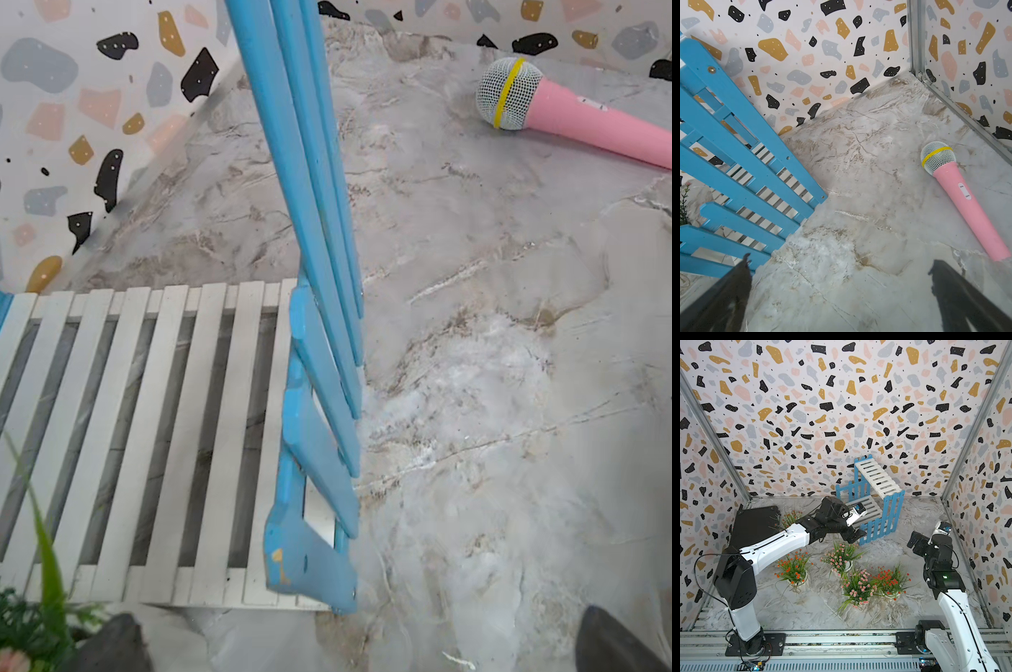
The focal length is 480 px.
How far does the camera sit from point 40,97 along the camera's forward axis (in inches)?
16.62

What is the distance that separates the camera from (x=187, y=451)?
12.56 inches

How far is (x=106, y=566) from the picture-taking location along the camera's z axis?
290 millimetres

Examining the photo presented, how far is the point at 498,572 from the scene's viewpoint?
0.873ft

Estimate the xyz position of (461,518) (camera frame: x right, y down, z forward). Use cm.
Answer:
(7.6, 10.4, 28.3)

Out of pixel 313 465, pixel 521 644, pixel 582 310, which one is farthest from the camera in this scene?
pixel 582 310

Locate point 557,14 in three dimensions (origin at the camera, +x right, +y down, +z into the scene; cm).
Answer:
(21.9, -29.6, 48.2)

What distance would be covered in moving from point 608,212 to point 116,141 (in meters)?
0.454

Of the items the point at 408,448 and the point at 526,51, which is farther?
the point at 526,51

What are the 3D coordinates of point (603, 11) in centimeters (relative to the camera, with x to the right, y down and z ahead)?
(25.6, -28.8, 46.4)

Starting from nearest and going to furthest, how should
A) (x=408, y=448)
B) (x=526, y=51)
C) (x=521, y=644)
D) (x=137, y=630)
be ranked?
1. (x=137, y=630)
2. (x=521, y=644)
3. (x=408, y=448)
4. (x=526, y=51)

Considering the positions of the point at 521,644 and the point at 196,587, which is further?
the point at 196,587

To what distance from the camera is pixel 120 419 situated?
35.0 centimetres

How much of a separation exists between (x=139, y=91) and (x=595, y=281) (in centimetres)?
45.8

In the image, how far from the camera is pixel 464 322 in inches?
13.73

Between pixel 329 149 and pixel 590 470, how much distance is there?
0.761 feet

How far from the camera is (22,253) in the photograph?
1.438 ft

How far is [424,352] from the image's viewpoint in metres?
0.341

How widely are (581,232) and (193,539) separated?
1.136ft

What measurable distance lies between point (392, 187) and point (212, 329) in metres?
0.193

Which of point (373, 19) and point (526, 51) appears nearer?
point (526, 51)

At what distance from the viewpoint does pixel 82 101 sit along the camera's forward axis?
455 millimetres

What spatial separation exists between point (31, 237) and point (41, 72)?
127 millimetres
